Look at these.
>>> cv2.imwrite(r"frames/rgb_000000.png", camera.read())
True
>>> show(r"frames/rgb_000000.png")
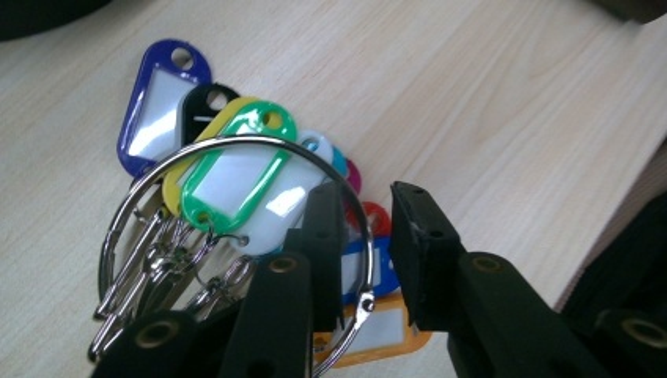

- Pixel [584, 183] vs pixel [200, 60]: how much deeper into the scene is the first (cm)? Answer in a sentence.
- I'd say 3.7 cm.
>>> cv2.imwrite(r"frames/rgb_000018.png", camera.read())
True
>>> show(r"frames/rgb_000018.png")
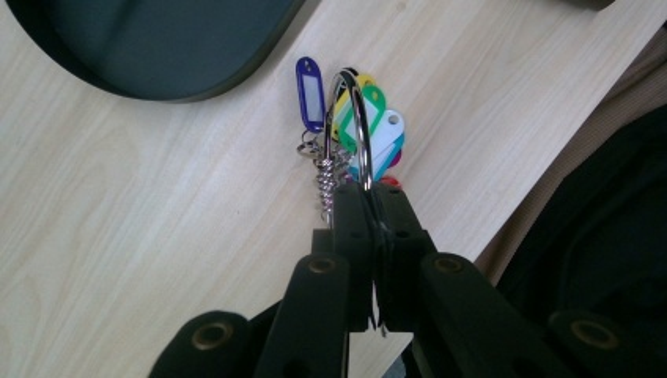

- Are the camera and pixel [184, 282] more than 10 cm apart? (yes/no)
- yes
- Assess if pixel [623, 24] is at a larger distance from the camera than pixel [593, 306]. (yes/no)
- no
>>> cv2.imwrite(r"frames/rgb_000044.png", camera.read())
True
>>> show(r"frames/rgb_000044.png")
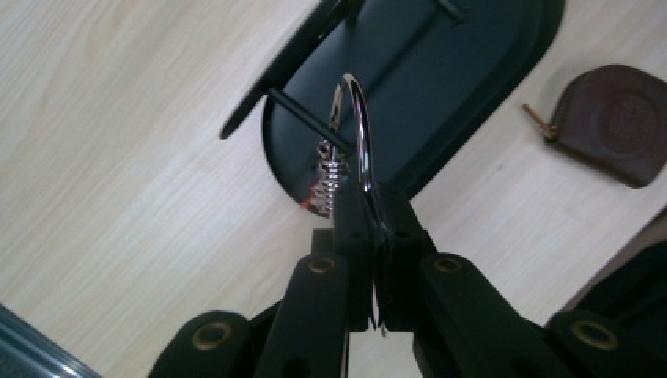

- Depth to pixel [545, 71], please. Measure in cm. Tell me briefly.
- 31.2 cm from the camera.
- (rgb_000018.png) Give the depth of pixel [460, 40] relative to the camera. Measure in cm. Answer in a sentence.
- Pixel [460, 40] sits about 22.4 cm away.
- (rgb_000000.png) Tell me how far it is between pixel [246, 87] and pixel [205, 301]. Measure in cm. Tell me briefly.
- Straight line: 7.4 cm.
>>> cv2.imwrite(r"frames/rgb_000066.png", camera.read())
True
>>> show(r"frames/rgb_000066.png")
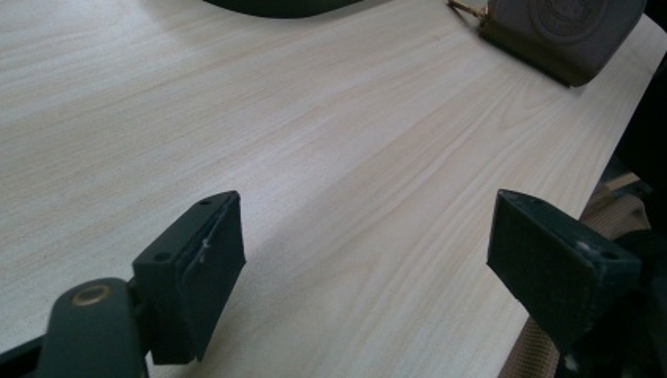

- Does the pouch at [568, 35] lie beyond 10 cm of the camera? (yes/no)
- yes
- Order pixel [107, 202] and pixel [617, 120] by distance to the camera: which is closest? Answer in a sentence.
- Pixel [107, 202] is closer to the camera.
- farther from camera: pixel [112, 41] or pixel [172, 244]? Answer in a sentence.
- That would be pixel [112, 41].
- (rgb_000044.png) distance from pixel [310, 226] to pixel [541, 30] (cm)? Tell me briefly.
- approx 27.2 cm
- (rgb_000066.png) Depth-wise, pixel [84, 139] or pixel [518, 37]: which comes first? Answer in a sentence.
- That's pixel [84, 139].
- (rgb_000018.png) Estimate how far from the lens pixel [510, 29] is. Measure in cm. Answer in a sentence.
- It's roughly 22.5 cm from the lens.
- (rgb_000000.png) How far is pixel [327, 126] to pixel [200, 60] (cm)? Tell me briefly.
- Roughly 4.9 cm.
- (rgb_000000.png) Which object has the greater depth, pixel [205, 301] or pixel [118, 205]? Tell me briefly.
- Looks like pixel [118, 205].
